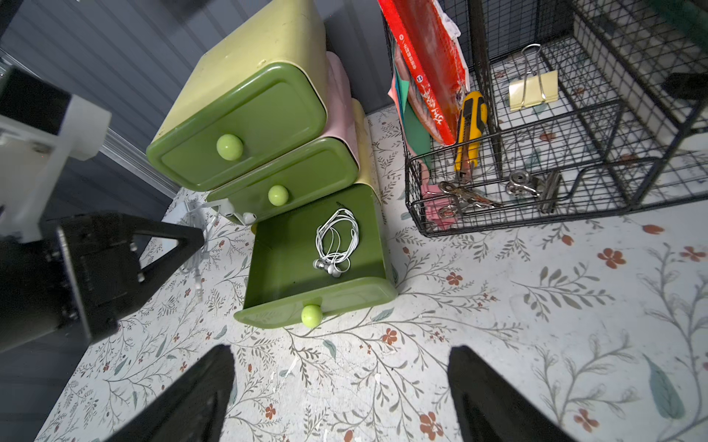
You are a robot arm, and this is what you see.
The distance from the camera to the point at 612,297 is 0.205 meters.
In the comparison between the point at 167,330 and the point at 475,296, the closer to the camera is the point at 475,296.
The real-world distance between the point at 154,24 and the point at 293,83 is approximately 0.445 meters.
